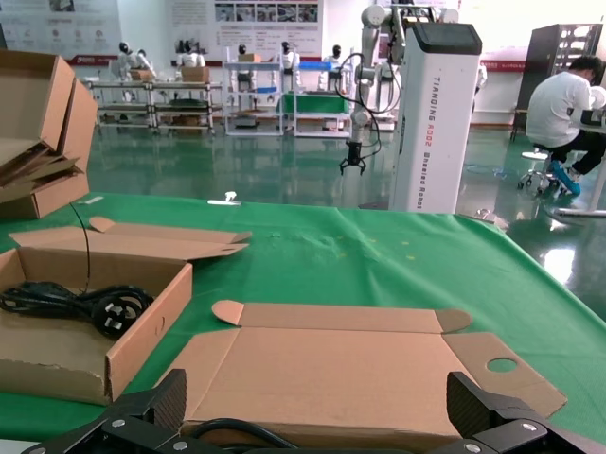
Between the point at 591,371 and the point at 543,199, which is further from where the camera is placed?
the point at 543,199

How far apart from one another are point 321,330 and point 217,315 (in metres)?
0.130

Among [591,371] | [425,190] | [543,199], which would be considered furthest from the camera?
[543,199]

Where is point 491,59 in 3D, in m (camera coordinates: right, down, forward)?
(2.848, -2.580, 5.587)

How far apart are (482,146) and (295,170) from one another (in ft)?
9.346

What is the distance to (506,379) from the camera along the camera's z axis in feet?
1.082

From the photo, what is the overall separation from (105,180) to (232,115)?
2857 millimetres

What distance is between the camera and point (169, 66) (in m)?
6.267

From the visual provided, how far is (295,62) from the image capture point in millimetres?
5602

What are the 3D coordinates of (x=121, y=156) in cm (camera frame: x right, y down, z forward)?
(-227.5, -89.5, 458.3)

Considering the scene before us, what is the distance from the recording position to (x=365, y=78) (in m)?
2.124

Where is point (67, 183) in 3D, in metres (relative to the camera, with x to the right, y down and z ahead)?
(-0.527, -0.099, 0.816)

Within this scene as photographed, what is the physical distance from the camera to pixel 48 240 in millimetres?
539

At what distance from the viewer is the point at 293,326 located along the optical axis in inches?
17.40

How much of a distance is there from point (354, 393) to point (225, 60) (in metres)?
6.338

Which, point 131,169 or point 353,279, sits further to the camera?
point 131,169

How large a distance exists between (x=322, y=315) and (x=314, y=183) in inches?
132.95

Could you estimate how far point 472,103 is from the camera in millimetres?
1609

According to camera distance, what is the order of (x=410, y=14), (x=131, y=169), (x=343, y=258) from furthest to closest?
(x=131, y=169), (x=410, y=14), (x=343, y=258)

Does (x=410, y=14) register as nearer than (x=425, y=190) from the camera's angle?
No

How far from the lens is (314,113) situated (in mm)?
5626

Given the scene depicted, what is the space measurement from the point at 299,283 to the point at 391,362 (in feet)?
0.696

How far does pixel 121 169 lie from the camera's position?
13.259 feet
